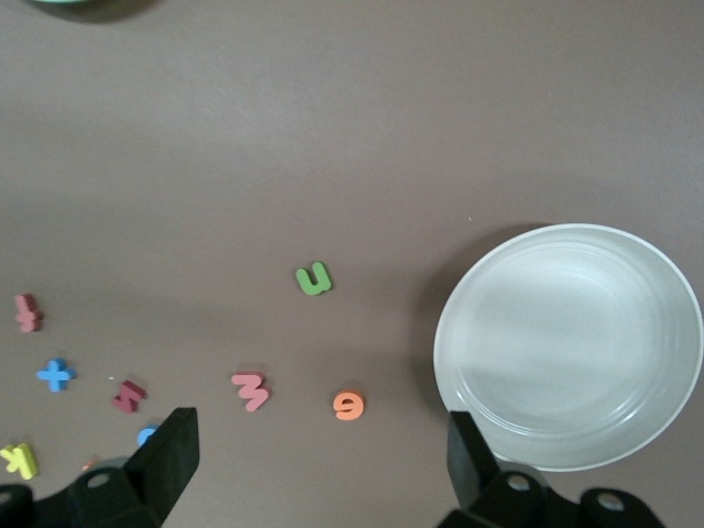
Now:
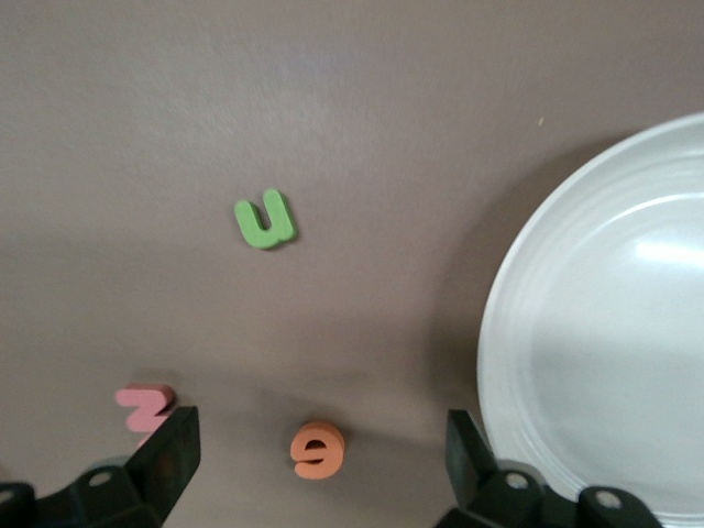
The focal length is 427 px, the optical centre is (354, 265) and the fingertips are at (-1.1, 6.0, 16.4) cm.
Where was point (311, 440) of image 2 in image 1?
[345, 399]
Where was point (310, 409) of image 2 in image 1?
[344, 381]
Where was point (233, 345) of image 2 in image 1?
[297, 348]
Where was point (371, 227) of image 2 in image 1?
[374, 281]
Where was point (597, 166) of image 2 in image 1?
[501, 250]
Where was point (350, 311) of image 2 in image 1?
[363, 330]
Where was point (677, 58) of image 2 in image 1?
[549, 183]
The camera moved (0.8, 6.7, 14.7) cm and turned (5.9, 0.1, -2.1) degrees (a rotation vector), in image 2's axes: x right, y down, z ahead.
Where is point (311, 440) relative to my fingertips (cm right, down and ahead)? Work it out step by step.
Match in image 1: (345, 399)
Lens distortion: small
Without the rotation = (345, 399) rotated by (-5.9, -0.1, 2.1) degrees = (338, 449)
Disparity in x = 338 - 311 = 27 px
Pixels from centre = 338 - 354 = -16 px
Depth = (focal length * move right - pixels from centre * move ahead) / disparity = (427 * 0.8 - (-16) * 14.7) / 27 = (341.6 - (-235.2)) / 27 = 576.8 / 27 = 21.4 cm
Right of the camera = (x - centre x) * depth / focal length = (311 - 354) * 21.4 / 427 = -2.2 cm
Down from the camera = (y - centre y) * depth / focal length = (440 - 265) * 21.4 / 427 = 8.8 cm
Offset = (right, down, depth) - fingertips = (-2.2, 8.8, 21.4) - (-1.1, 6.0, 16.4) = (-1.1, 2.8, 5.0) cm
Is that point where the fingertips would close? no
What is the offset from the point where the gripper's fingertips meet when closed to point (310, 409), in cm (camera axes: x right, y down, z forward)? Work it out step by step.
Match in image 1: (344, 381)
Lens distortion: small
Without the rotation = (344, 381) rotated by (-5.9, -0.1, 2.1) degrees = (338, 429)
Disparity in x = 338 - 310 = 28 px
Pixels from centre = 338 - 354 = -16 px
Depth = (focal length * move right - pixels from centre * move ahead) / disparity = (427 * 0.8 - (-16) * 14.7) / 28 = (341.6 - (-235.2)) / 28 = 576.8 / 28 = 20.6 cm
Right of the camera = (x - centre x) * depth / focal length = (310 - 354) * 20.6 / 427 = -2.1 cm
Down from the camera = (y - centre y) * depth / focal length = (409 - 265) * 20.6 / 427 = 6.9 cm
Offset = (right, down, depth) - fingertips = (-2.1, 6.9, 20.6) - (-1.1, 6.0, 16.4) = (-1.0, 0.9, 4.2) cm
Is that point where the fingertips would close? no
